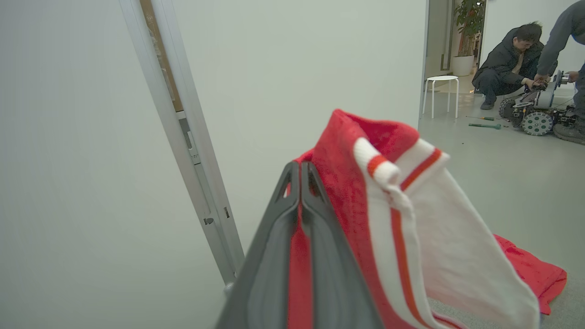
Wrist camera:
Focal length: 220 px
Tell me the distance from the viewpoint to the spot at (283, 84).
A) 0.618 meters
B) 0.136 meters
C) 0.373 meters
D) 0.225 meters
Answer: A
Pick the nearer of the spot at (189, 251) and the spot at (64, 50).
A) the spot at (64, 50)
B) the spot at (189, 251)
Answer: A
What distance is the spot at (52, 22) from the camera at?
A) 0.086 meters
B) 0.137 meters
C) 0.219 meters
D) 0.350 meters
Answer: D
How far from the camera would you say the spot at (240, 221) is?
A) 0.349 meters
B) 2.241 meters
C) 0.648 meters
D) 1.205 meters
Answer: C
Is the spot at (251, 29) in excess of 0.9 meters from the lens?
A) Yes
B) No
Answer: B
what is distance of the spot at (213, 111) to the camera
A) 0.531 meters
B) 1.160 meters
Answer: A
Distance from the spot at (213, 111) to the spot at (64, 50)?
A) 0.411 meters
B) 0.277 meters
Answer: B
